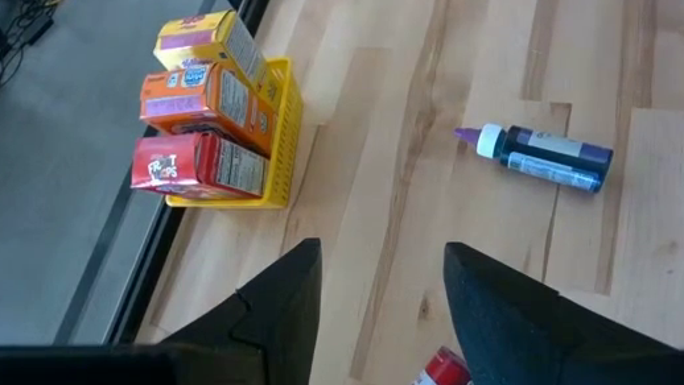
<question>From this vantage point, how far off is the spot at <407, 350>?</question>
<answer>13.4in.</answer>
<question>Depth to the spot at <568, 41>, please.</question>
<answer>14.9in.</answer>
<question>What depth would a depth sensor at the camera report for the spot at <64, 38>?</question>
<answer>89.3in.</answer>
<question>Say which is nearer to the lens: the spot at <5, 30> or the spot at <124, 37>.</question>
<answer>The spot at <124, 37>.</answer>
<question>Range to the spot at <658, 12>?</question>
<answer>14.1in.</answer>
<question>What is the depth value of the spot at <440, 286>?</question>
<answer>13.7in.</answer>
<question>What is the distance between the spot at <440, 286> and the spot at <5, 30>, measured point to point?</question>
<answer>121.7in.</answer>
